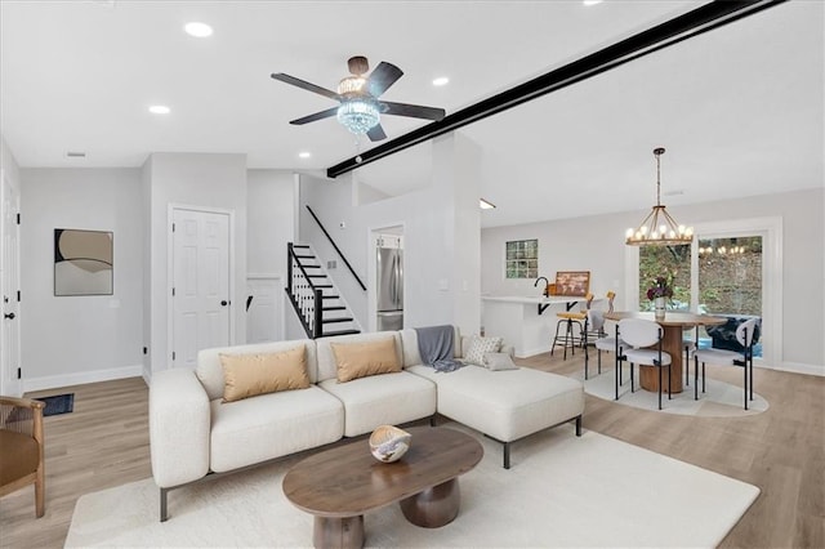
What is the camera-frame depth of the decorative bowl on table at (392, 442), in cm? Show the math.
Opposite edges: (368, 444), (410, 444)
Actual size parallel to the image plane ≈ 22.5 cm
Apparent size = 410 - 368 = 42 px
Focal length ≈ 420 px
Distance = focal length · actual size / apparent size = 420 · 22.5 / 42 = 225.0 cm
